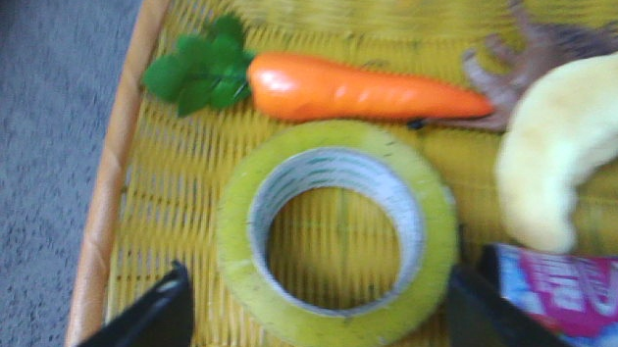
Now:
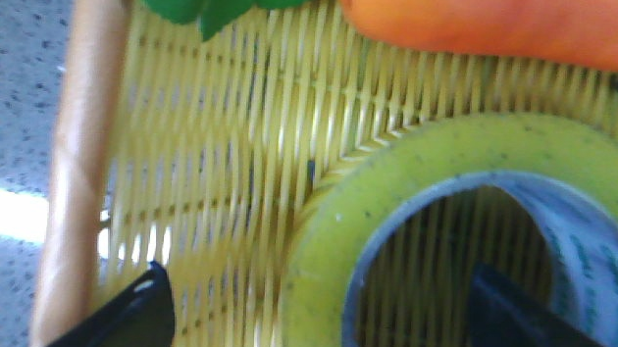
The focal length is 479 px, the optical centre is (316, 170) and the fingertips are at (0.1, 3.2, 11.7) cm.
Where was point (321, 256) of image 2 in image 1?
[236, 193]
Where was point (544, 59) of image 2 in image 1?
[356, 114]
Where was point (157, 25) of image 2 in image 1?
[154, 105]
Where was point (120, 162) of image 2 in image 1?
[134, 163]
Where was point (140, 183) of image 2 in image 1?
[143, 178]
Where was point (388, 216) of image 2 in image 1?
[271, 171]
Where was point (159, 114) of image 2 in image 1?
[155, 147]
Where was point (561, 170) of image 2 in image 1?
[353, 142]
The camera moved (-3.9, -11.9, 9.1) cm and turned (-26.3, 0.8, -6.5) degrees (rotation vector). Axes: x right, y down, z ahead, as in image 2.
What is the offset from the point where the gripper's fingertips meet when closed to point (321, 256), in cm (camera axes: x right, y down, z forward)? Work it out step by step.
Match in image 1: (236, 193)
Lens distortion: small
With the camera's turn undone = (236, 193) rotated by (26.3, -0.8, 6.5) degrees = (232, -50)
Disparity in y = -50 - 256 = -306 px
Pixels from centre = -50 - 170 = -220 px
Depth = (focal length * move down - pixels from centre * move ahead) / disparity = (479 * (-11.9) - (-220) * 9.1) / (-306) = (-5700.1 - (-2002)) / (-306) = -3698.1 / (-306) = 12.1 cm
Right of the camera = (x - centre x) * depth / focal length = (321 - 316) * 12.1 / 479 = 0.1 cm
Down from the camera = (y - centre y) * depth / focal length = (256 - 170) * 12.1 / 479 = 2.2 cm
From the fingertips = (right, down, depth) - fingertips = (0.1, 2.2, 12.1) - (0.1, 3.2, 11.7) = (0.0, -1.0, 0.4) cm
Would the fingertips close on that exact spot? maybe
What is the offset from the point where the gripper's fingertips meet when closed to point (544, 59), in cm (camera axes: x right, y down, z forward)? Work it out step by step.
Match in image 1: (356, 114)
Lens distortion: small
With the camera's turn undone = (356, 114) rotated by (26.3, -0.8, 6.5) degrees = (377, -134)
Disparity in y = -134 - 59 = -193 px
Pixels from centre = -134 - 170 = -304 px
Depth = (focal length * move down - pixels from centre * move ahead) / disparity = (479 * (-11.9) - (-304) * 9.1) / (-193) = (-5700.1 - (-2766.4)) / (-193) = -2933.7 / (-193) = 15.2 cm
Right of the camera = (x - centre x) * depth / focal length = (544 - 316) * 15.2 / 479 = 7.2 cm
Down from the camera = (y - centre y) * depth / focal length = (59 - 170) * 15.2 / 479 = -3.5 cm
From the fingertips = (right, down, depth) - fingertips = (7.2, -3.5, 15.2) - (0.1, 3.2, 11.7) = (7.1, -6.7, 3.5) cm
Would the fingertips close on that exact spot? no
